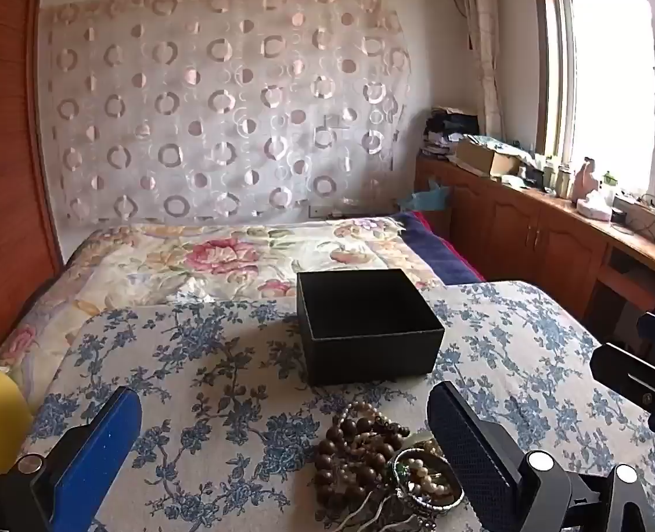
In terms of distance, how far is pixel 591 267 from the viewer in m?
1.154

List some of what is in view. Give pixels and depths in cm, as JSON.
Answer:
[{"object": "open black box", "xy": [367, 325], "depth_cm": 41.8}, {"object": "blue-flowered cloth", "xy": [199, 473], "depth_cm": 22.6}, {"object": "floral bedspread", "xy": [228, 255], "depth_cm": 126.4}, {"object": "cluttered wooden counter", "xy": [576, 218], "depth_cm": 121.1}]

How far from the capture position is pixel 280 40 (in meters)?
1.824

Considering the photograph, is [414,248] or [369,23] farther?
[369,23]

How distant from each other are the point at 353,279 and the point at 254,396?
7.17 inches

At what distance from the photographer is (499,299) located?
1.620 feet

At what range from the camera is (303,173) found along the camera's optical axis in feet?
7.295

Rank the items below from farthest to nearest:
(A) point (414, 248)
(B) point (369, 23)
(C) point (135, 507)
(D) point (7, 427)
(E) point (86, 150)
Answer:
(B) point (369, 23)
(E) point (86, 150)
(A) point (414, 248)
(D) point (7, 427)
(C) point (135, 507)

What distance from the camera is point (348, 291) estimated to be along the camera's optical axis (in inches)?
16.70

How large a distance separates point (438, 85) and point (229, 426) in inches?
99.92

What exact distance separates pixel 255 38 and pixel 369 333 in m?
2.032

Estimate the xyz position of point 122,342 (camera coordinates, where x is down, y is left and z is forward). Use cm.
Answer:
(8.7, 23.5, 35.7)

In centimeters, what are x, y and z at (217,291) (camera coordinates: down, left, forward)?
(7.6, 32.6, 102.6)

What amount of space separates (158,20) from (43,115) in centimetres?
91.2

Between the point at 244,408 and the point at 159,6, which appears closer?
the point at 244,408

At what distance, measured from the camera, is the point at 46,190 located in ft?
3.323

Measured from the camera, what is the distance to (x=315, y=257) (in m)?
1.285

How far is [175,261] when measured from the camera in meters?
1.215
